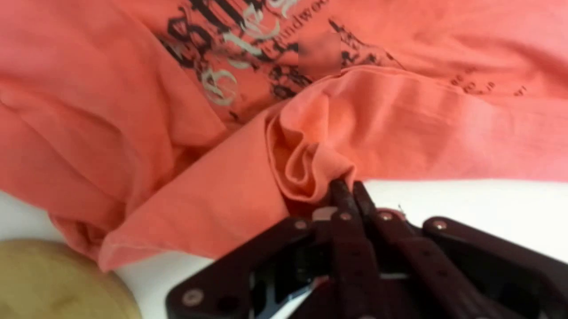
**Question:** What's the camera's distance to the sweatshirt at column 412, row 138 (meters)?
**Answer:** 0.195 m

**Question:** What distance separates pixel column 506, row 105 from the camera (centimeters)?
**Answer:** 20.7 cm

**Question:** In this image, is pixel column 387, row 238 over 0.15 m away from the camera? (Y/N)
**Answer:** N

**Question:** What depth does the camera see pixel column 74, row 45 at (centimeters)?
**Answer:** 18.9 cm

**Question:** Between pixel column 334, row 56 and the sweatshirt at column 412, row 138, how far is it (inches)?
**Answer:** 2.7 in

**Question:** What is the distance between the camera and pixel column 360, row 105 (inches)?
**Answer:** 7.7 in

